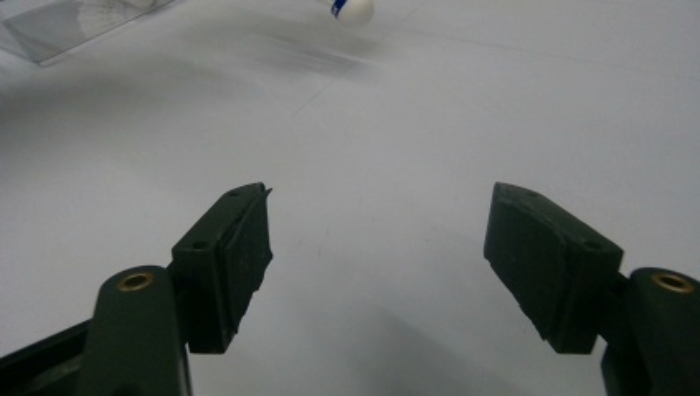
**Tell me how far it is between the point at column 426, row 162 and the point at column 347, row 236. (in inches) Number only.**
2.4

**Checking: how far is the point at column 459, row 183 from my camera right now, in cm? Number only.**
17.3

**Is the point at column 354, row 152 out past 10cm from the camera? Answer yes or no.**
Yes

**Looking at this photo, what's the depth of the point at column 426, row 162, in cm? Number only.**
18.5

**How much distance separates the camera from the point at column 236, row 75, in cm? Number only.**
26.6

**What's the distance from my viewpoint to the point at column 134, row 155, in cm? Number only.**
21.4

